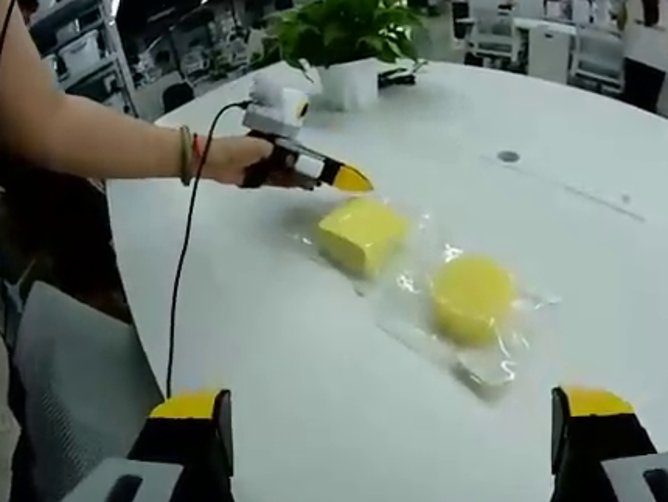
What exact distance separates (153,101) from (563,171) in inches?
114.64

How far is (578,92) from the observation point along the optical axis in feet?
2.260

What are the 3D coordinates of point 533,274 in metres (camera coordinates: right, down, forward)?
(0.214, 0.026, 0.308)

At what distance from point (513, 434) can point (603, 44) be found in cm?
309.5

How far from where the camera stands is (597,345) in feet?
0.739

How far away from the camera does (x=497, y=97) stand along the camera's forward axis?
0.707 m

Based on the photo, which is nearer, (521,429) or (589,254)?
(521,429)

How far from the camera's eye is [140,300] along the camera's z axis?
438 mm

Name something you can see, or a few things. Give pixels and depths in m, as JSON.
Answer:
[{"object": "white table", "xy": [639, 271], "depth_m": 0.259}, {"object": "square block", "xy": [362, 230], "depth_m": 0.363}, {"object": "potted plant", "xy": [344, 38], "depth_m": 0.625}, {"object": "round block", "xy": [473, 297], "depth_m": 0.267}]

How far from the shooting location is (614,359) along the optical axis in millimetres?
208

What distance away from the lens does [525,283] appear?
0.993 feet

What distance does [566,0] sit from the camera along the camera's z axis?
2.908m

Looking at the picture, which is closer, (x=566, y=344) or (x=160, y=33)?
(x=566, y=344)

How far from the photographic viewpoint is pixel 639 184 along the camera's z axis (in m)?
0.359

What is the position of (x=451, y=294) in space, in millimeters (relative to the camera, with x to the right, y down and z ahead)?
(104, 39, 278)

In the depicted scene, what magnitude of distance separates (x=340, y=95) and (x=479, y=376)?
28.24 inches

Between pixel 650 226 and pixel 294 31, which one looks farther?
pixel 294 31

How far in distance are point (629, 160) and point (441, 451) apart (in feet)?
1.973
